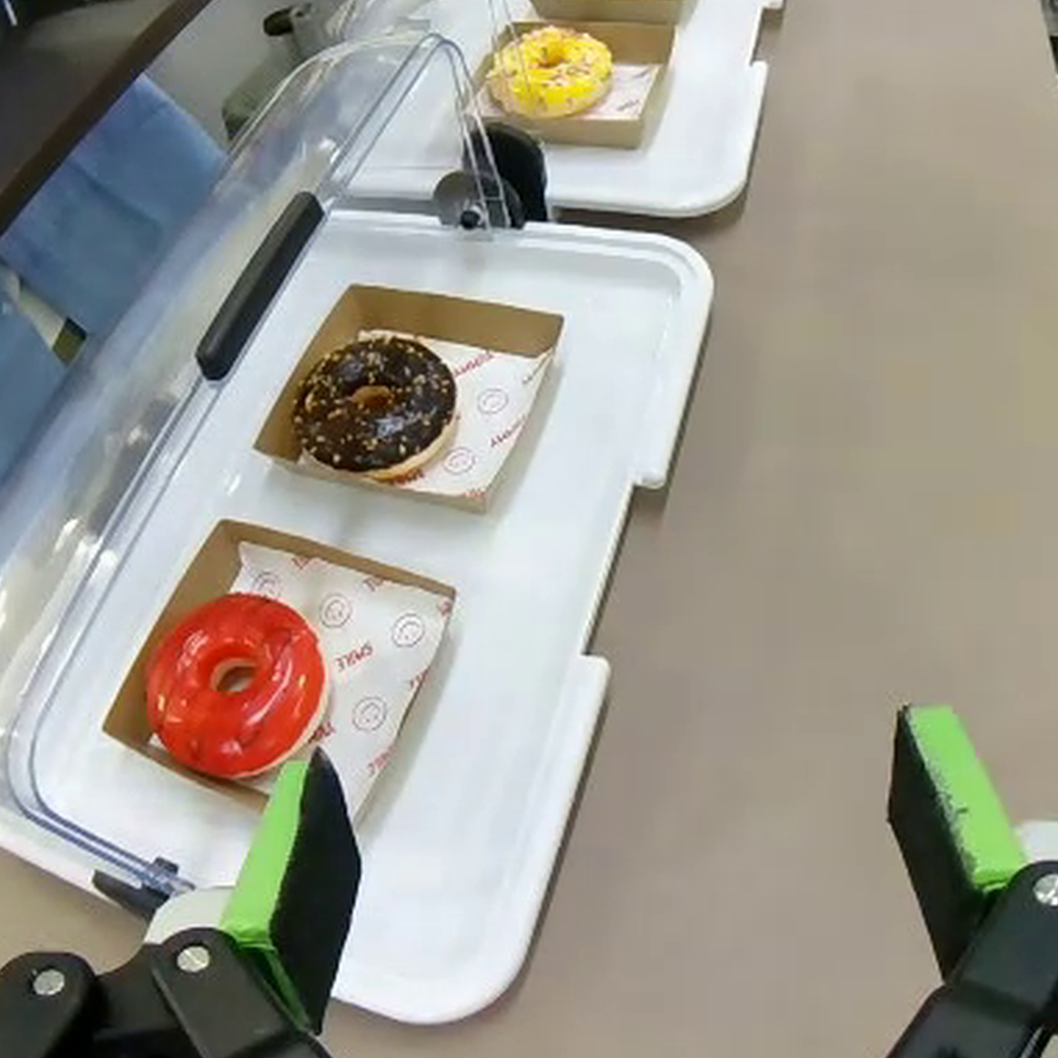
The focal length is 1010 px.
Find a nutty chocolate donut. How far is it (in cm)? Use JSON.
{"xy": [373, 417], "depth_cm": 54.5}
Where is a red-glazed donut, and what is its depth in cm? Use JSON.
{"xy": [231, 737], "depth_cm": 43.7}
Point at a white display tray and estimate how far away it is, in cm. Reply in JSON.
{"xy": [465, 820], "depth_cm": 43.3}
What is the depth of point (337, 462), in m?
0.529
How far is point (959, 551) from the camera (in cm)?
48.4
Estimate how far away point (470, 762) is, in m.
0.448
